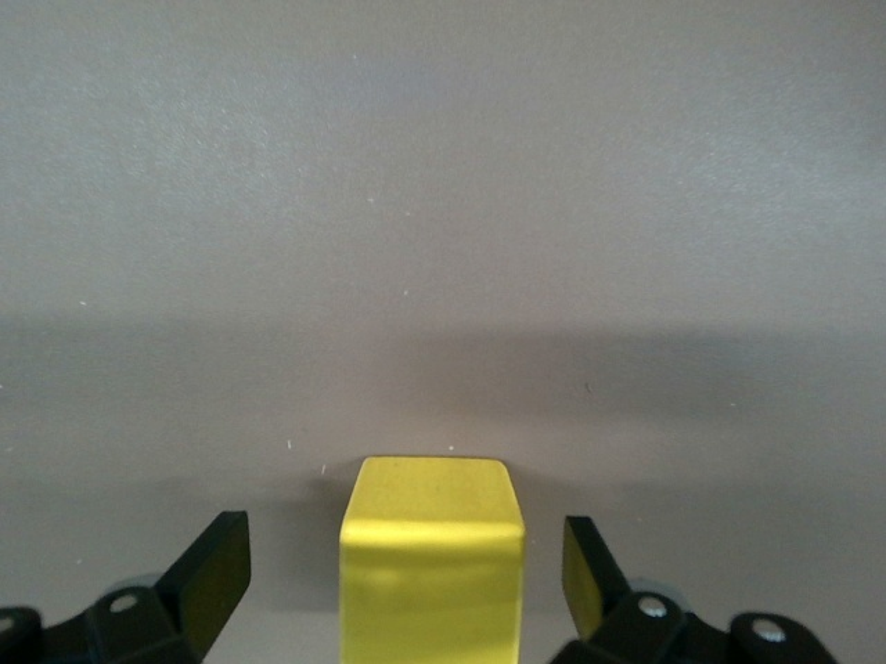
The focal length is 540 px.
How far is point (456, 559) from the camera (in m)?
0.141
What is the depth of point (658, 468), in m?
0.191
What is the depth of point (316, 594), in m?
0.196
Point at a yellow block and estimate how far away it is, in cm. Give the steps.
Location: (432, 529)
Edge pixels: (341, 560), (522, 560)
Size in pixels = 522 - 341 = 181 px
Actual size: about 4.8 cm
Depth = focal length * actual size / size in pixels = 540 * 4.8 / 181 = 14.3 cm
